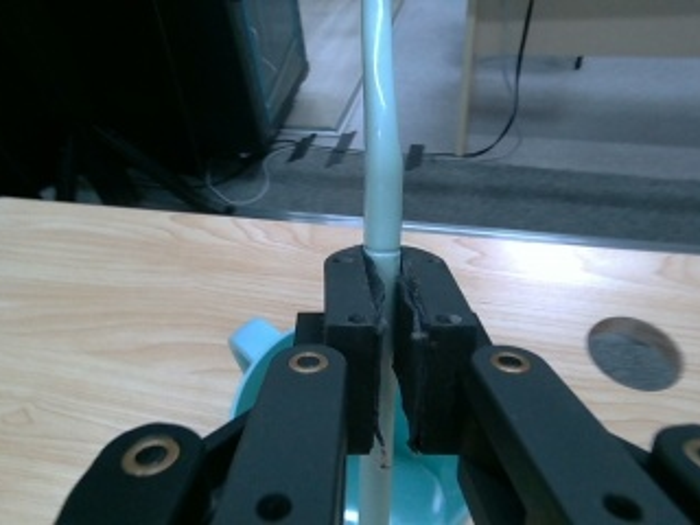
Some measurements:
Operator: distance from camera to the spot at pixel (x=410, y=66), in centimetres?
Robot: 201.6
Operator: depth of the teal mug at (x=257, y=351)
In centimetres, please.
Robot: 18.4
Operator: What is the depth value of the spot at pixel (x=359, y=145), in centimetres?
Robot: 163.0
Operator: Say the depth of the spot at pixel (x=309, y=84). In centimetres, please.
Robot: 198.5
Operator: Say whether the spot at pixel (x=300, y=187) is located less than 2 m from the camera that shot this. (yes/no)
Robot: Yes
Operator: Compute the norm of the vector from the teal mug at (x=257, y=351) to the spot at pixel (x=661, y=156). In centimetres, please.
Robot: 163.0
